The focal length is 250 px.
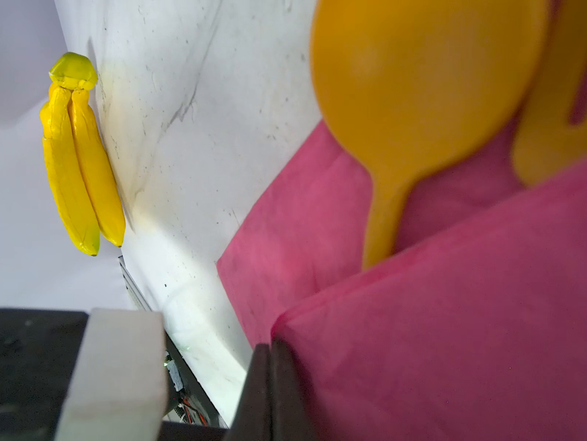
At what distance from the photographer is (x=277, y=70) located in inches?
3.28

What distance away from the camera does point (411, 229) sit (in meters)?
0.067

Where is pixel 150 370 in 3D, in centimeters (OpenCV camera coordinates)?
(-3.5, 3.4, 5.8)

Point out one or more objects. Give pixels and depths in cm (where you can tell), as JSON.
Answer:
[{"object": "fork", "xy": [566, 113]}, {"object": "banana", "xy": [80, 160], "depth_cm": 29.8}]

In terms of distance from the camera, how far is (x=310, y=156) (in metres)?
0.083

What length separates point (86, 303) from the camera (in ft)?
1.705

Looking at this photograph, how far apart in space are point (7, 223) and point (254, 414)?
1.914ft

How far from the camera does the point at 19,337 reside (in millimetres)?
50

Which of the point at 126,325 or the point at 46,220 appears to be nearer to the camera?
the point at 126,325

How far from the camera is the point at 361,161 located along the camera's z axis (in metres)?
0.065

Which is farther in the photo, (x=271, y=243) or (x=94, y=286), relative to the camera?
(x=94, y=286)

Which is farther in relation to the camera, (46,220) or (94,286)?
(94,286)

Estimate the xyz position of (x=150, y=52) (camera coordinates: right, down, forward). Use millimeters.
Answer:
(-91, -100, 146)

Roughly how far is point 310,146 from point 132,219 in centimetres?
32.4

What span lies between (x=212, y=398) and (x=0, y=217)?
18.35 inches

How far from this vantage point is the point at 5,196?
368mm

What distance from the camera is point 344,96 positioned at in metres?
0.061
